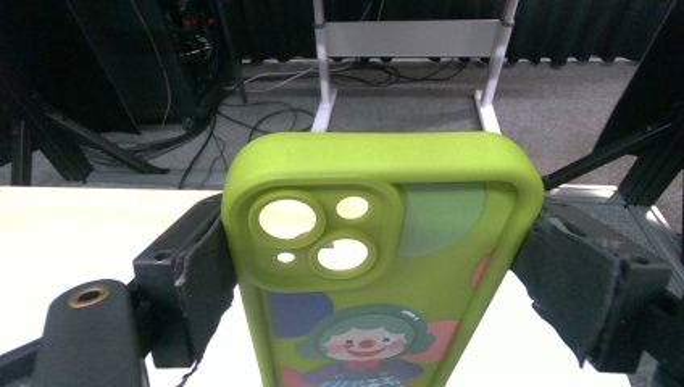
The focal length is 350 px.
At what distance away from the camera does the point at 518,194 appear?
0.251 ft

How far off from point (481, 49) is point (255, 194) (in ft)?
5.433

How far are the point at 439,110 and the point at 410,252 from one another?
5.667 feet

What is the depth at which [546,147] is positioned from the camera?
4.868 ft

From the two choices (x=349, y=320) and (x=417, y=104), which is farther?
(x=417, y=104)

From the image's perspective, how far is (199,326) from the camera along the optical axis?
70mm

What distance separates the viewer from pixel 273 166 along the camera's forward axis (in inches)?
2.77

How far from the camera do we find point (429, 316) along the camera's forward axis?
0.103m

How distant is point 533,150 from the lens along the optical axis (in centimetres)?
147.7

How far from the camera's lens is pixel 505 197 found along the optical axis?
78 mm

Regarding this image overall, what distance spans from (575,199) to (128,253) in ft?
4.611

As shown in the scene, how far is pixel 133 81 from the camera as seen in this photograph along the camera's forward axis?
1.379m

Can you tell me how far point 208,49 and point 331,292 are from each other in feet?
5.912

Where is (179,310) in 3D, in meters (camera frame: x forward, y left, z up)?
(0.065, 0.030, -0.022)

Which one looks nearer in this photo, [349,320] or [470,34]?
[349,320]

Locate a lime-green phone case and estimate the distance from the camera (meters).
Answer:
[379,266], 0.085 meters

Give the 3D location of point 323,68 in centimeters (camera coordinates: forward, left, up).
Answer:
(157.5, 8.1, 55.8)

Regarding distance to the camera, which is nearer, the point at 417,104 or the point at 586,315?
the point at 586,315
